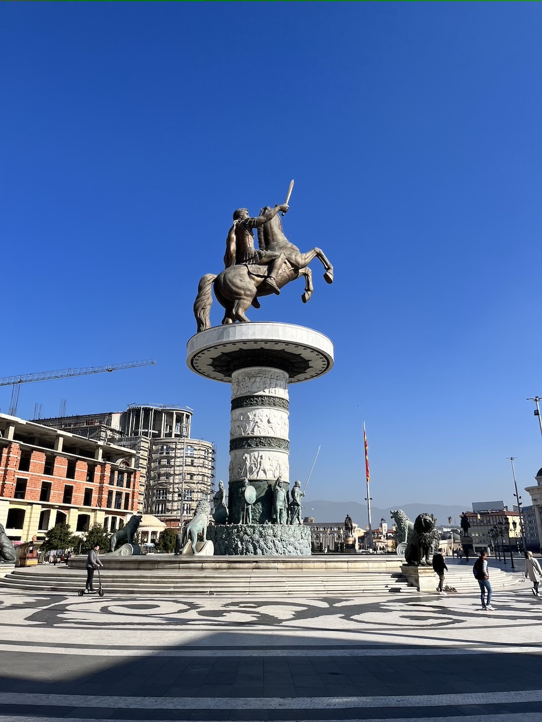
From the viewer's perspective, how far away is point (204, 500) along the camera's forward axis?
69.7ft

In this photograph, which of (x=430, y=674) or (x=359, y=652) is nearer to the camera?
(x=430, y=674)

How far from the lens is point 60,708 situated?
4.69m

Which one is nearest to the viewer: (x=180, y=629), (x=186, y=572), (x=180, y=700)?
(x=180, y=700)

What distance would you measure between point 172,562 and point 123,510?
163ft

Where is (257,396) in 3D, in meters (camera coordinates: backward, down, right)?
(-21.86, 1.49, -0.58)

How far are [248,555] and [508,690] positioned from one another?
15.2m

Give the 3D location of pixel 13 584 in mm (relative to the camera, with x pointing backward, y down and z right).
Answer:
(-16562, 7070, -8160)

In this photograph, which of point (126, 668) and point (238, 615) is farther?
point (238, 615)

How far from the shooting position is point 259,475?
2095 cm

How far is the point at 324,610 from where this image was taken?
11453 mm

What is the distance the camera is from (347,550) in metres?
38.0

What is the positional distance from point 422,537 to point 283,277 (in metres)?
13.3

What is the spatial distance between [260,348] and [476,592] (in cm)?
1174

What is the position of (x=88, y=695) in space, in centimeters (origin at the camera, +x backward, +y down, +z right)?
(-509, 325, -177)

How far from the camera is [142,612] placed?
35.8 feet

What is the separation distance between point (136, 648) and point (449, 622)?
5740mm

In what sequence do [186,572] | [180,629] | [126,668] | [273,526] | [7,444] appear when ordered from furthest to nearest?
[7,444], [273,526], [186,572], [180,629], [126,668]

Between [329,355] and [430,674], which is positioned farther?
[329,355]

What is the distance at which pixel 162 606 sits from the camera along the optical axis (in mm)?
11922

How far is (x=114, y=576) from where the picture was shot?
15.4 m

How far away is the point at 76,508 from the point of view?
5456 cm

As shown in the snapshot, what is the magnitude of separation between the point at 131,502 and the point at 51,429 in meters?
17.8
